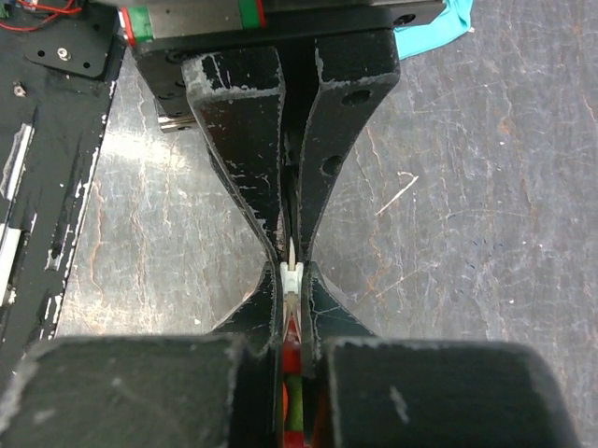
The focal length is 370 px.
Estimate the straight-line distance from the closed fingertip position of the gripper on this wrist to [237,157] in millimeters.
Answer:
61

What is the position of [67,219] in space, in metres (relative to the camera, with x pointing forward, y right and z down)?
(0.341, -0.218, -0.005)

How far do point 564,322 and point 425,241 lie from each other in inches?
8.20

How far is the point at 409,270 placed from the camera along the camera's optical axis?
15.89 inches

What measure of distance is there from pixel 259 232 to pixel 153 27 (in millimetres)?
77

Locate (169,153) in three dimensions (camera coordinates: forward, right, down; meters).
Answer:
(0.363, -0.129, -0.072)

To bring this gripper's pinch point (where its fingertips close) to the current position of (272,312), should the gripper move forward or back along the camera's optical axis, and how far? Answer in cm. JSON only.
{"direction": "back", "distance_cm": 5.7}

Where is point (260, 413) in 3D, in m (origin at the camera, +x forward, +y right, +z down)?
(0.055, -0.006, 0.029)

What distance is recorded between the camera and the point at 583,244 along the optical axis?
451mm

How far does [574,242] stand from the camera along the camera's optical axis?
448 mm

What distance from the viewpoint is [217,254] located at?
365 millimetres

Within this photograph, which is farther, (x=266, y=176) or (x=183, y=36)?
(x=266, y=176)

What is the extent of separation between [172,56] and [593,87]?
23.07 inches

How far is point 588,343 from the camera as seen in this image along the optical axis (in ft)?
1.451

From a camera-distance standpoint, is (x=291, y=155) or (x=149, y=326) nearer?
(x=291, y=155)

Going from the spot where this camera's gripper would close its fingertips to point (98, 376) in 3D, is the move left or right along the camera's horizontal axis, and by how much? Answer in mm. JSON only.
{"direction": "left", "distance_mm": 16}

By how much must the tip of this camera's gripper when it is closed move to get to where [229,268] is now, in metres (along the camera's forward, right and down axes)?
(0.217, -0.068, 0.027)

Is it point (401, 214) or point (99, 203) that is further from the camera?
point (401, 214)

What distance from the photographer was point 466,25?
0.430 meters

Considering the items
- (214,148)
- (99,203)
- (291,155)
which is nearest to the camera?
(214,148)

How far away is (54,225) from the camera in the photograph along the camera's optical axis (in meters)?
0.338

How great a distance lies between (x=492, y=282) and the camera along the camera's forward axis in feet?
1.387

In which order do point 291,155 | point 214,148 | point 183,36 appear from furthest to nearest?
point 291,155 → point 214,148 → point 183,36

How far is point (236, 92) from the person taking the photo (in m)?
0.078

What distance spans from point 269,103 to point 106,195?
0.320 metres

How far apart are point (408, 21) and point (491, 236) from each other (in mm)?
390

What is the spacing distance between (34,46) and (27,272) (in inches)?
8.33
